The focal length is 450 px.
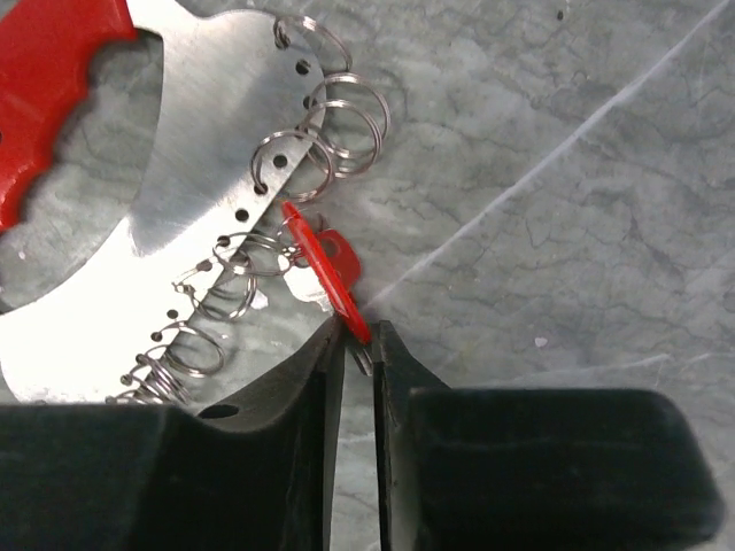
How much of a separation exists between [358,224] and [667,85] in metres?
0.101

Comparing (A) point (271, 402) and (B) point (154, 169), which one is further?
(B) point (154, 169)

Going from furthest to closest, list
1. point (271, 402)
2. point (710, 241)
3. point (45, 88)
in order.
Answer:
1. point (710, 241)
2. point (45, 88)
3. point (271, 402)

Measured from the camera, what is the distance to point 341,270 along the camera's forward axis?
5.67 inches

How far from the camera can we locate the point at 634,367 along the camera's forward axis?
160 millimetres

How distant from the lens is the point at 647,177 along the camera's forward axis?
141 mm

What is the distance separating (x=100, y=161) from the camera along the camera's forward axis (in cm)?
13.6

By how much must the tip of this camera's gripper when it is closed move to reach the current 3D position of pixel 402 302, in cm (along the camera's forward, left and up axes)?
(0.1, -1.2, 0.7)

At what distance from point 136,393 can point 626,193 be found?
17.8 centimetres

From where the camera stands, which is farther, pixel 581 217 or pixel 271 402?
pixel 581 217

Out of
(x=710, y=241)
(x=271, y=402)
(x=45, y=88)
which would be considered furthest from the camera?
(x=710, y=241)

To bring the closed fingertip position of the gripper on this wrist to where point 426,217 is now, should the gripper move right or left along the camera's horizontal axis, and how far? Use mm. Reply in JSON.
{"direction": "right", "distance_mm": 19}

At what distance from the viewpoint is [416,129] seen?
13.5cm

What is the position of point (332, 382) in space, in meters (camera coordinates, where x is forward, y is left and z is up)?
(0.113, 0.011, -0.028)

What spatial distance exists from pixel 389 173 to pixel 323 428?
7.9cm

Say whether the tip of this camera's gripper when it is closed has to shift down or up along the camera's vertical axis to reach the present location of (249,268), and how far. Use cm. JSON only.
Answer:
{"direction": "up", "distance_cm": 1.8}

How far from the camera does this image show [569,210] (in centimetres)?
14.3

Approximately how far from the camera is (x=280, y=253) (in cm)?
14.4

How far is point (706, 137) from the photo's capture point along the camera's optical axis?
5.42 inches

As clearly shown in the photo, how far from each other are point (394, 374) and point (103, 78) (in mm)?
119

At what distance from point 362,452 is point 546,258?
96mm

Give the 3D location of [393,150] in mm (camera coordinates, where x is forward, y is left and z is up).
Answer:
(137, -5, 37)

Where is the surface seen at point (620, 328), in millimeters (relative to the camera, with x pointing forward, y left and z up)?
(155, -85, -20)

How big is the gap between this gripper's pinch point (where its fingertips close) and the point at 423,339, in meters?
0.021

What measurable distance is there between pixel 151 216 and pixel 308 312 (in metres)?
0.058

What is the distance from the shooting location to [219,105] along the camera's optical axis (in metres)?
0.132
